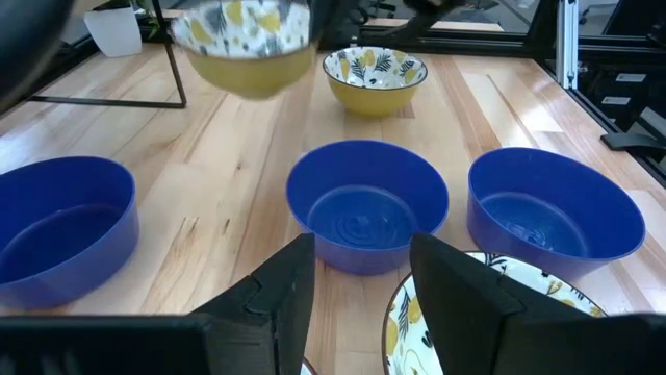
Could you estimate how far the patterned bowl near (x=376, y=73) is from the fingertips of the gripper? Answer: 38.7 centimeters
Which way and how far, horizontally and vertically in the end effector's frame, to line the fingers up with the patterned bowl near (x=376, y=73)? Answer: 4.3 centimeters right; 5.0 centimeters up
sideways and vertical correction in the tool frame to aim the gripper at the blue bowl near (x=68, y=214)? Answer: 23.2 centimeters left; 5.7 centimeters down
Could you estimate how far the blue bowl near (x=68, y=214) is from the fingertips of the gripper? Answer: 28.5 centimeters
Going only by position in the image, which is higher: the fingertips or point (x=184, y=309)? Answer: the fingertips
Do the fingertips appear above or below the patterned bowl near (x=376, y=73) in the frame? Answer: below
